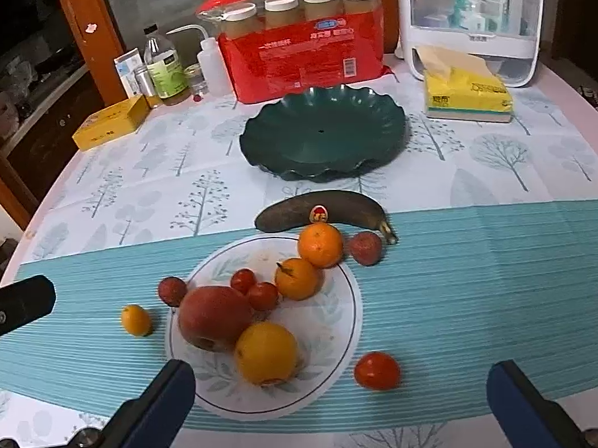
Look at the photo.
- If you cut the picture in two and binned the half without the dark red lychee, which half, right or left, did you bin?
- Right
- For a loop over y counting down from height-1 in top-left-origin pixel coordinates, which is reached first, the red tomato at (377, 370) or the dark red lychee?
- The red tomato
